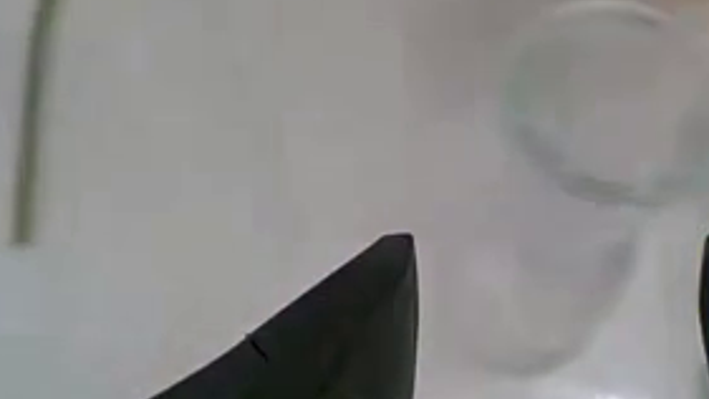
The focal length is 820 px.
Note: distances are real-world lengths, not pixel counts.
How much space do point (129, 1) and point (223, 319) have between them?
140 mm

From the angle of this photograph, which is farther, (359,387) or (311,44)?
(311,44)

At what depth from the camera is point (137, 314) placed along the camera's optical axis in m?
0.293

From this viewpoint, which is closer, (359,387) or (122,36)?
(359,387)

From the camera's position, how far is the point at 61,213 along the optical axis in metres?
0.309

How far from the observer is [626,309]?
0.283 m

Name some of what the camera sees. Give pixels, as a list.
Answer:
- clear vase (589, 157)

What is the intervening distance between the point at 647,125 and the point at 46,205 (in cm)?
22.6

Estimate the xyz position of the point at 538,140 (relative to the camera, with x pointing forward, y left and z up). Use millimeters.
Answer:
(310, -72, 23)

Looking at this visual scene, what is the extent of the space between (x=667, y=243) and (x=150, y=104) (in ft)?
0.665

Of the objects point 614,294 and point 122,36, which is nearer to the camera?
point 614,294

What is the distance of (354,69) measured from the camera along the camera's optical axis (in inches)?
12.83

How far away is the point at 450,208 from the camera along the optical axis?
0.302 metres

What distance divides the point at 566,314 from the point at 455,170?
0.221ft

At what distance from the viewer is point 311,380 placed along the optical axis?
68 mm

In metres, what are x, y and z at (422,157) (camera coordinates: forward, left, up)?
(0.310, -0.027, 0.016)

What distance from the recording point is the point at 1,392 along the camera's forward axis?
0.285m

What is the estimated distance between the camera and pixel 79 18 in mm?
340
